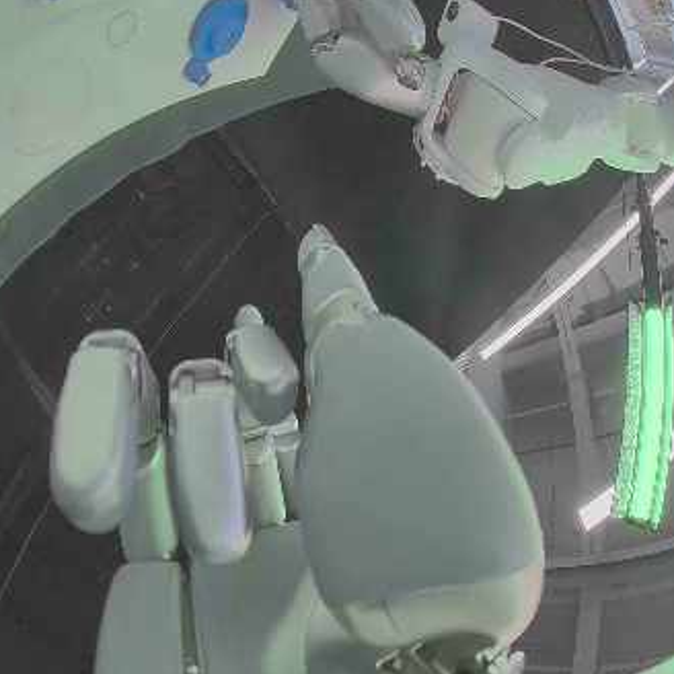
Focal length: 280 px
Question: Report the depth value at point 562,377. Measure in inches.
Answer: 92.3 in

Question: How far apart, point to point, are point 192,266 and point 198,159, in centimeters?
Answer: 26.7 cm

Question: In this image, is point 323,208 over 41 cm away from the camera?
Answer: yes

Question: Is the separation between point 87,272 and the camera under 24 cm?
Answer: no

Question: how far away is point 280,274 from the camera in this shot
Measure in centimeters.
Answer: 92.5 cm

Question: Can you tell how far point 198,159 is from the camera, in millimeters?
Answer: 713 mm

